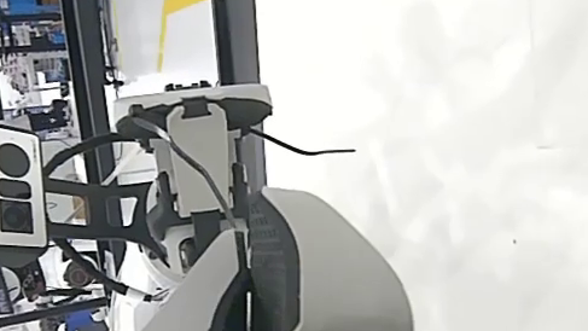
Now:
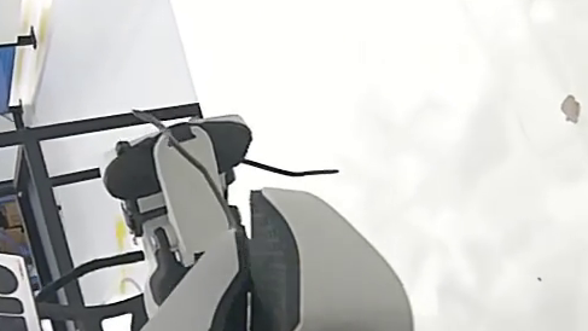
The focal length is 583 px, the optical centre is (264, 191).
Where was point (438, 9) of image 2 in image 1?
out of view
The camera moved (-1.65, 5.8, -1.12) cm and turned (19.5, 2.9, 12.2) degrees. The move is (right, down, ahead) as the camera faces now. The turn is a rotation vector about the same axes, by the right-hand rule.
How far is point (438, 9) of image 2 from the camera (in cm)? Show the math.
Match in image 1: out of view, so can't triangulate
Depth by eye: about 35.1 cm
